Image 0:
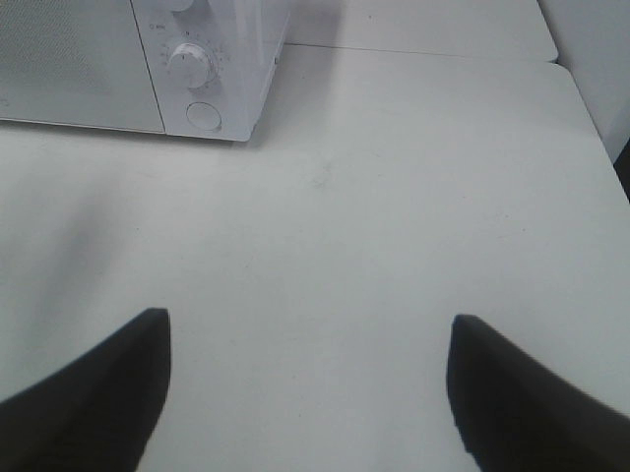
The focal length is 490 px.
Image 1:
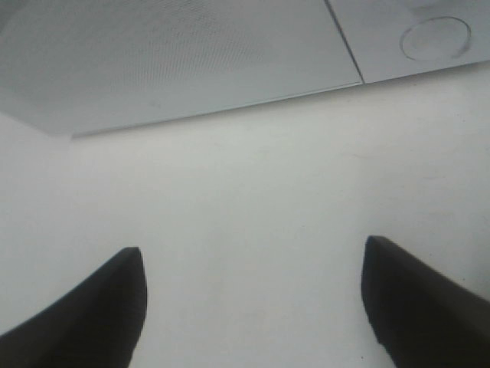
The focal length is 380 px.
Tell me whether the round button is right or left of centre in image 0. left
